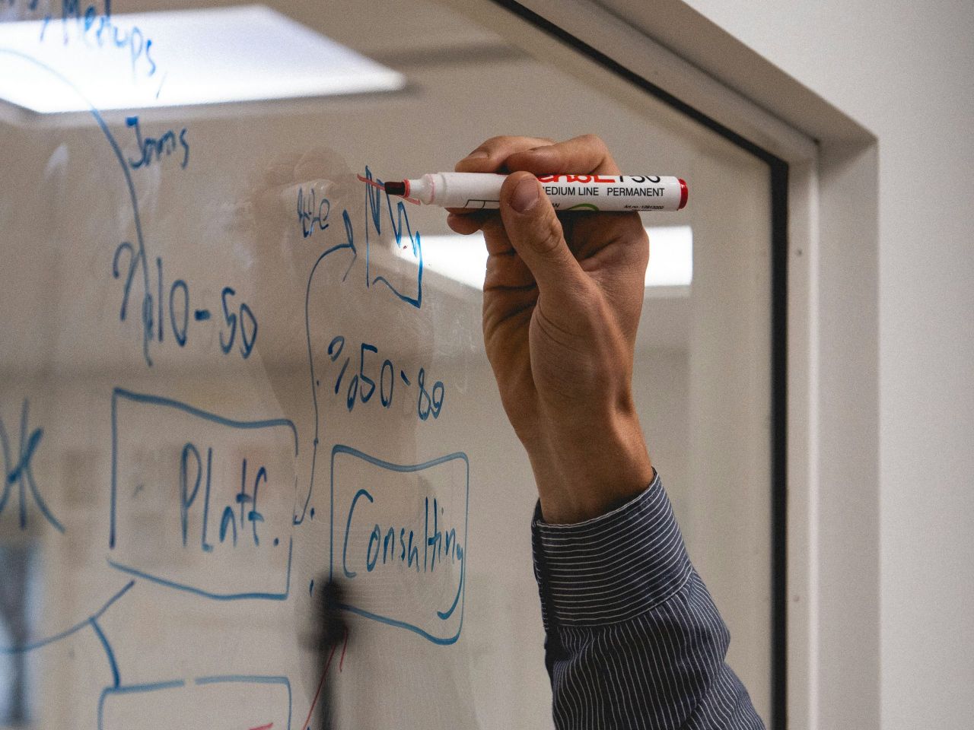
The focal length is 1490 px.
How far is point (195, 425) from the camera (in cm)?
59.0
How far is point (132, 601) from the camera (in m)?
0.57
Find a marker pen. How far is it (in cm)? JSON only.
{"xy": [552, 184], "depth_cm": 65.1}
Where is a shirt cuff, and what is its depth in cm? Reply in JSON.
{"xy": [611, 563], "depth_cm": 69.2}
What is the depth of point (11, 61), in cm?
53.0
